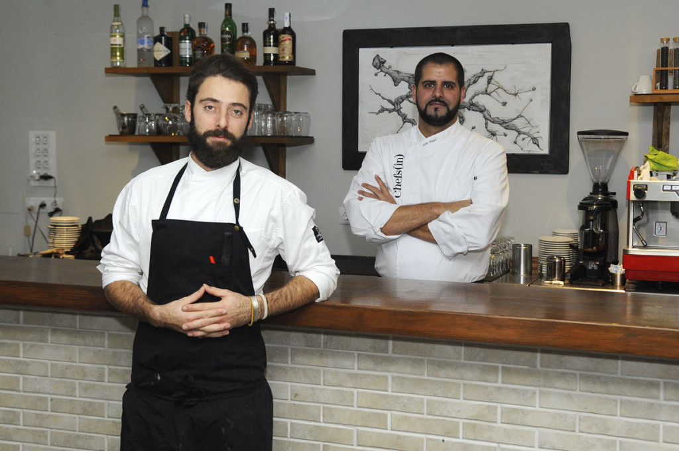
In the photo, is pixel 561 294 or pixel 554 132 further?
pixel 554 132

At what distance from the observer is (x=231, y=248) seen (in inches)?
70.7

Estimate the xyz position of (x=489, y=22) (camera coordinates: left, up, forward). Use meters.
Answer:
(-0.80, 1.08, 3.84)

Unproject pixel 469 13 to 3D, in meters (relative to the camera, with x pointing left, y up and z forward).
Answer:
(-0.70, 1.14, 3.87)

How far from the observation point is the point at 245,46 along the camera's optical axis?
400cm

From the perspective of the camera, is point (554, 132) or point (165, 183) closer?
point (165, 183)

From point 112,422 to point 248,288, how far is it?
0.78 meters

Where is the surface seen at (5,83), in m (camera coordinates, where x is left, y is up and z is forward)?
(2.18, 0.93, 4.70)

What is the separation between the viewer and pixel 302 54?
4.16 m

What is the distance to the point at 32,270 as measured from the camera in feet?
7.81

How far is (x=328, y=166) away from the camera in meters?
4.18

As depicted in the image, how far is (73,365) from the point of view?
7.49 ft

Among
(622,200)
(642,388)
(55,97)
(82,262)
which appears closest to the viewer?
(642,388)

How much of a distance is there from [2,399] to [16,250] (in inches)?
103

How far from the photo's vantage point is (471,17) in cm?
387

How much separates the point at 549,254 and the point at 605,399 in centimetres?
184

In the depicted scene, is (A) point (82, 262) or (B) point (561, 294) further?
(A) point (82, 262)

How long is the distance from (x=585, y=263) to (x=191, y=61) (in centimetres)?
240

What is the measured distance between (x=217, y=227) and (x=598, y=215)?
2.21m

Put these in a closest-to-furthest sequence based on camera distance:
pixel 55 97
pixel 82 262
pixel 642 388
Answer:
pixel 642 388, pixel 82 262, pixel 55 97

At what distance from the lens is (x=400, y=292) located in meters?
2.12

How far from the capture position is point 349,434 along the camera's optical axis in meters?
2.06

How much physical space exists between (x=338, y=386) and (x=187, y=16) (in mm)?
2665
